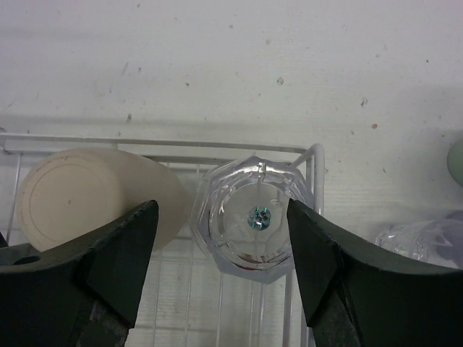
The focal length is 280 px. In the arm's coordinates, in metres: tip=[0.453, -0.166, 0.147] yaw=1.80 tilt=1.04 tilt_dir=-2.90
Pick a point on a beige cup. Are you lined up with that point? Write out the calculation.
Beige cup: at (79, 195)
Spot straight below the gripper: (220, 222)
Gap right in the picture ≈ -0.063 m
Gap up in the picture ≈ 0.011 m
Picture right, in the arm's axes = (cos(yaw), sin(yaw)) = (cos(1.80), sin(1.80)) = (-0.227, 0.974)
Picture up, in the arm's axes = (-sin(yaw), cos(yaw)) = (-0.974, -0.227)
Move = gap right × picture right + gap up × picture up = -0.063 × (-0.227, 0.974) + 0.011 × (-0.974, -0.227) = (0.004, -0.064) m
Target = tip + move = (0.453, -0.166) + (0.004, -0.064) = (0.457, -0.230) m
Distance to move = √(0.004² + (-0.064)²) = 0.064 m
Lined up (within 0.02 m)? 0.064 ≥ 0.02, so no
